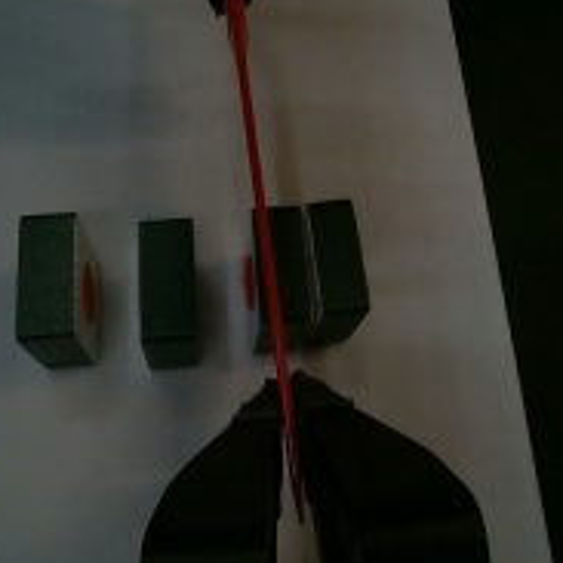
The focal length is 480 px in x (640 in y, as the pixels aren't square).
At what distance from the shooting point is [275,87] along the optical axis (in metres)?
0.22

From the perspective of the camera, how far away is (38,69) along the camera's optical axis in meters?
0.21

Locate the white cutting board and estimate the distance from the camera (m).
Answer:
(38, 103), 0.203 m

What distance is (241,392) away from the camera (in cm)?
18.0

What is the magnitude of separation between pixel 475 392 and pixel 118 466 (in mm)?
143

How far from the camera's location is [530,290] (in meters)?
0.21

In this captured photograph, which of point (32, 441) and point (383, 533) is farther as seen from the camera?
point (32, 441)

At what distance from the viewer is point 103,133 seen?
0.20m

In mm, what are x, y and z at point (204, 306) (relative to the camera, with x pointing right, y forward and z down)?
(-30, 188, 7)

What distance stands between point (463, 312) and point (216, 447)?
14.4 cm

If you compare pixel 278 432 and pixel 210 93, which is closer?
pixel 278 432

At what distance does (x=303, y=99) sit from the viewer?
0.22 m

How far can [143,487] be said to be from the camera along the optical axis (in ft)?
0.55

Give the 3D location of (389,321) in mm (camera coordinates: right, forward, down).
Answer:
(45, 198, 13)

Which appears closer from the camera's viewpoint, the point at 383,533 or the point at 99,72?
the point at 383,533

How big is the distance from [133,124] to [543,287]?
0.19m

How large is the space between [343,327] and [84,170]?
0.381 ft

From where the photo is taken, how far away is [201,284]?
190 millimetres
